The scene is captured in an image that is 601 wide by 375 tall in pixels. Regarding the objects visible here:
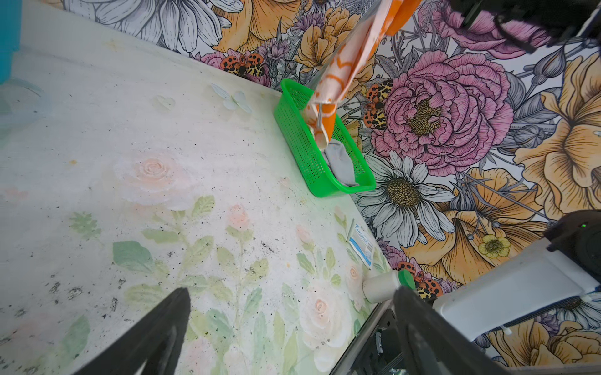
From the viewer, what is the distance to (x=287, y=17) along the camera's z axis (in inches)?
23.92

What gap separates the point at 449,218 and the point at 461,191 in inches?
3.18

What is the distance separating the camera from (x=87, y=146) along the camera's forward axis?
0.288m

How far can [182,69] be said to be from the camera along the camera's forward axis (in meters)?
0.498

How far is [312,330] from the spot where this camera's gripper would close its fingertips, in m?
0.333

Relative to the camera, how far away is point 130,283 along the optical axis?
0.243 metres

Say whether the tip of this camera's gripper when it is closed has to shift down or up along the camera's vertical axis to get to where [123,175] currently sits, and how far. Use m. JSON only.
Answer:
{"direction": "up", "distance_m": 0.057}

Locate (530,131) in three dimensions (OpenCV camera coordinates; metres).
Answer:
(0.571, -0.110, 0.506)

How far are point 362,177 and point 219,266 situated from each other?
0.511m

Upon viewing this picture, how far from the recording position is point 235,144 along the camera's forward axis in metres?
0.483

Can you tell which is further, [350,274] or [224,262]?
[350,274]

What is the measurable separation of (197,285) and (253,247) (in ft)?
0.353

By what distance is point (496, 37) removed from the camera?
536mm

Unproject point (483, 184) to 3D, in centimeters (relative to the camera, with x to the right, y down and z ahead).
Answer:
(51.1, 0.9, 56.6)

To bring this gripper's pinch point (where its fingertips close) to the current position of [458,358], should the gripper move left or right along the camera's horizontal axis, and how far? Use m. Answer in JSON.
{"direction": "right", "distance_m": 0.048}

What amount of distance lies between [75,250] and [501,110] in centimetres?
86.0

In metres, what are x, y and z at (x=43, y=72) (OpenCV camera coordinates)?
(-0.354, -0.143, 0.299)

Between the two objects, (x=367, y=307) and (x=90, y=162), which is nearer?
(x=90, y=162)

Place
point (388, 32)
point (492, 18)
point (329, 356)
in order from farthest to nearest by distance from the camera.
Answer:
point (492, 18), point (388, 32), point (329, 356)

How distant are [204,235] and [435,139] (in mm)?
670

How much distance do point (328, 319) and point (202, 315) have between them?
237 millimetres

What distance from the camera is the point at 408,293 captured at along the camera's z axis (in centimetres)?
8.6

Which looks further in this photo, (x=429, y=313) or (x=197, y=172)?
(x=197, y=172)

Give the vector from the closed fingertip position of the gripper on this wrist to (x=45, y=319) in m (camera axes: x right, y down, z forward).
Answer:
(-0.225, 0.068, 0.099)

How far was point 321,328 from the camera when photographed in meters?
0.377

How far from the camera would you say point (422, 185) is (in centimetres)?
65.9

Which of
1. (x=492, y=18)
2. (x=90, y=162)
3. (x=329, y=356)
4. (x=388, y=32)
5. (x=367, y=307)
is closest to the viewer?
(x=90, y=162)
